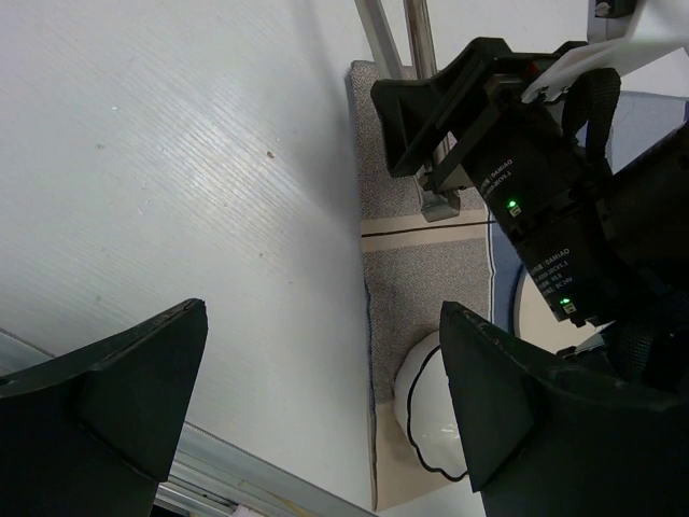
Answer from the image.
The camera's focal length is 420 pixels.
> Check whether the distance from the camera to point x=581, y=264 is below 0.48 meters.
yep
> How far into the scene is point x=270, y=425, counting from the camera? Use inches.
It's about 13.7 inches away.
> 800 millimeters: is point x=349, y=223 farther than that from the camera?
nope
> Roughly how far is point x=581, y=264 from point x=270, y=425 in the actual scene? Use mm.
They're about 262 millimeters apart.
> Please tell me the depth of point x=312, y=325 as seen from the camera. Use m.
0.358 meters.
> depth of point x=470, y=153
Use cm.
Estimated at 24.1 centimeters.
